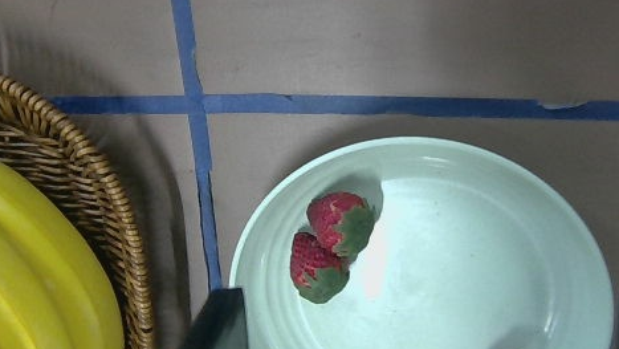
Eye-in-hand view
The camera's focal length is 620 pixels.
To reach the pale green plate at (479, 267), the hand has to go right.
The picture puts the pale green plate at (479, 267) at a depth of 32.8cm.
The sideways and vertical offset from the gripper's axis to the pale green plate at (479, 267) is 3.4cm right and 5.6cm down.
